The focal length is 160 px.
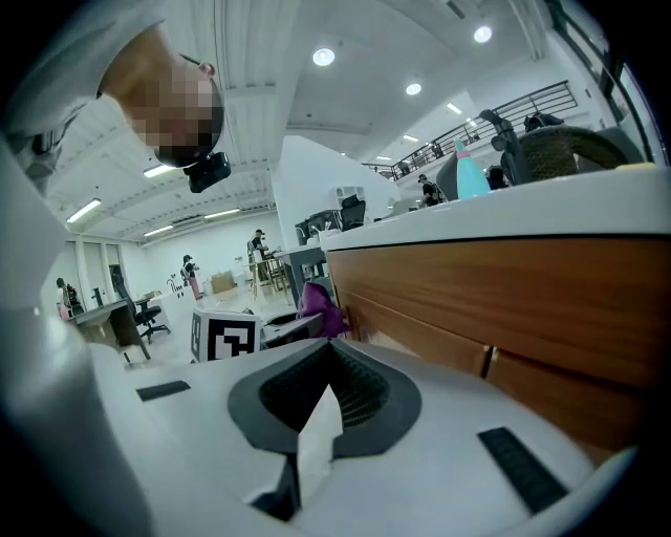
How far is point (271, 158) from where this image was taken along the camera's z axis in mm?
2697

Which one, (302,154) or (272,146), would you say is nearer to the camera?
(272,146)

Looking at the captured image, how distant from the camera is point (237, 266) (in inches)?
201.62

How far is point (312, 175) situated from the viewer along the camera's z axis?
11.562ft

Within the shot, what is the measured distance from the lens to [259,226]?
5.213 metres

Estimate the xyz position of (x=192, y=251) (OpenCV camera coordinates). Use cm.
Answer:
(-481.8, -39.7, 436.0)

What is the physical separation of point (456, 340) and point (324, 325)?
0.198 meters

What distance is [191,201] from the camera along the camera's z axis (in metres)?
3.365

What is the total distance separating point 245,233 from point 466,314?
6062 millimetres

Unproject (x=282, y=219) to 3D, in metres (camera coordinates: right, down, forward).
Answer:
(-0.968, -0.820, 2.882)

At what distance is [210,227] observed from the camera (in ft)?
15.304

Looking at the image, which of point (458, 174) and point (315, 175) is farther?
point (315, 175)

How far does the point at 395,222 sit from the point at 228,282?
6.126 m

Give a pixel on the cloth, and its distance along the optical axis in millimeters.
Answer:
(316, 303), 258 millimeters

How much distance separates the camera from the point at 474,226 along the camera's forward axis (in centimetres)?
7.4

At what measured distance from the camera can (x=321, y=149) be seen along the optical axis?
3.709 m

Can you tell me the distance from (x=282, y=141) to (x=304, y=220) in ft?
5.266

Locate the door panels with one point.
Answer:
[504, 314]
